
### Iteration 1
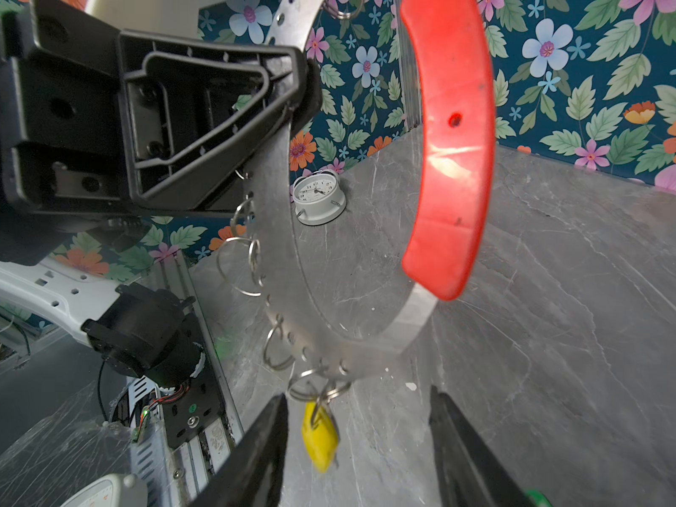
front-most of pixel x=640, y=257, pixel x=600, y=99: Pixel x=640, y=257
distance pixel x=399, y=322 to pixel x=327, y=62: 74.9 centimetres

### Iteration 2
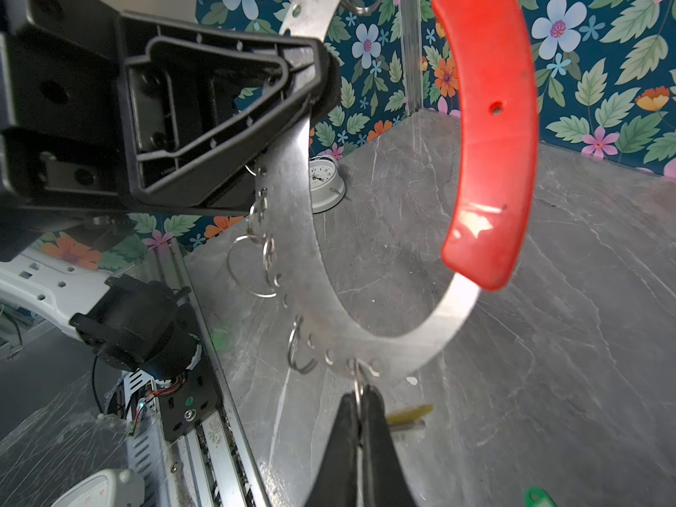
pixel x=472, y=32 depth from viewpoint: 6.7 centimetres

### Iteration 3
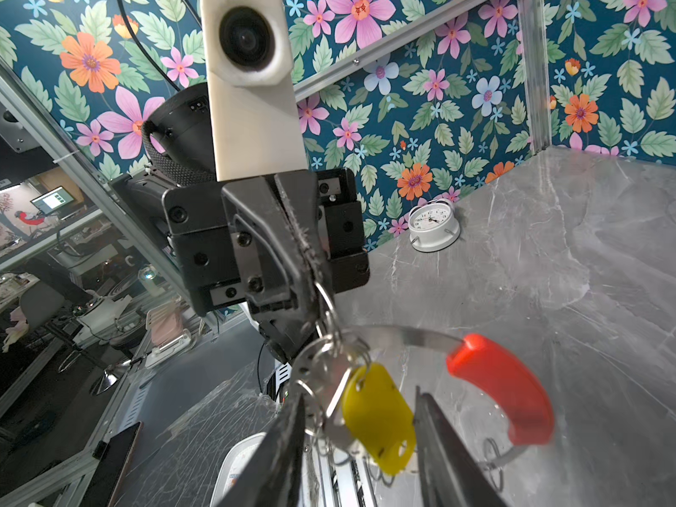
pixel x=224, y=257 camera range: 15.4 centimetres
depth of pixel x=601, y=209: 49.0 centimetres

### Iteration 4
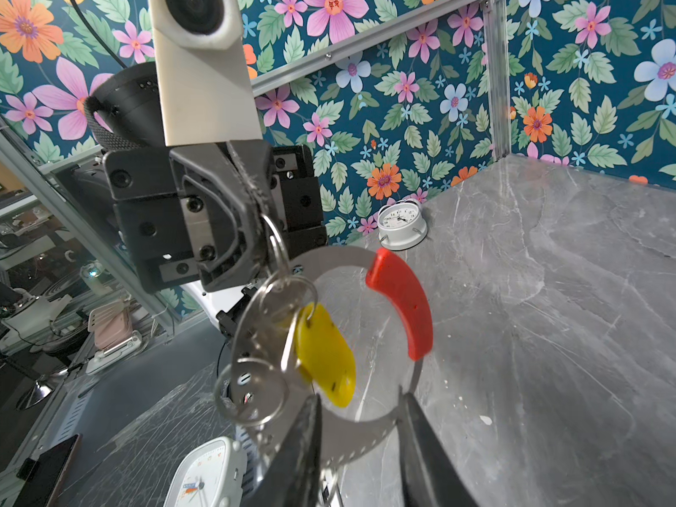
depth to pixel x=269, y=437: 10.4 centimetres
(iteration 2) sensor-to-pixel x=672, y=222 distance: 37.1 centimetres

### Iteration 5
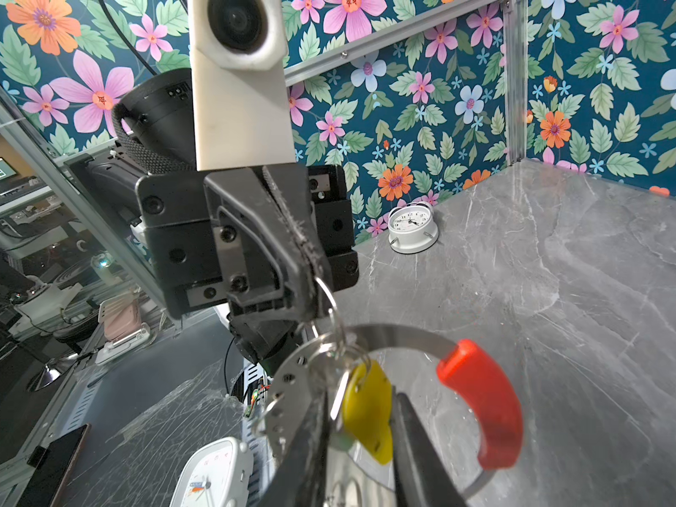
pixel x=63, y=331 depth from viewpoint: 113.0 centimetres

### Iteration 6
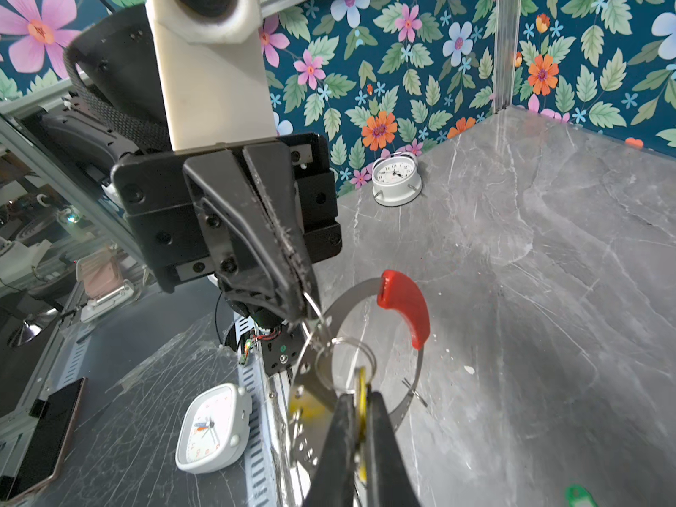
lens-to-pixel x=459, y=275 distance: 46.6 centimetres
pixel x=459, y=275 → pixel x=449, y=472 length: 26.0 centimetres
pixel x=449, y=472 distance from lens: 31.4 centimetres
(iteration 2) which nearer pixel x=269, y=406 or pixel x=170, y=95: Pixel x=170, y=95
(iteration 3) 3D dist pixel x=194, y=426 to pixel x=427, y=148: 77.8 centimetres
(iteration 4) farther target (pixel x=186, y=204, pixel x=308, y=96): Pixel x=308, y=96
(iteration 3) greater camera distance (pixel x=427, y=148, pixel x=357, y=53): Pixel x=427, y=148
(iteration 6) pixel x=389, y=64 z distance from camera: 66.0 centimetres
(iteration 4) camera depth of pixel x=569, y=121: 61.3 centimetres
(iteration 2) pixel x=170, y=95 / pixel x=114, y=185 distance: 3.9 centimetres
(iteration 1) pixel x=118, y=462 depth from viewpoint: 37.9 centimetres
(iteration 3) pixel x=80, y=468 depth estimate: 60.1 centimetres
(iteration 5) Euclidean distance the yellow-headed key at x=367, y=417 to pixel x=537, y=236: 58.4 centimetres
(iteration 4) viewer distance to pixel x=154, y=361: 66.4 centimetres
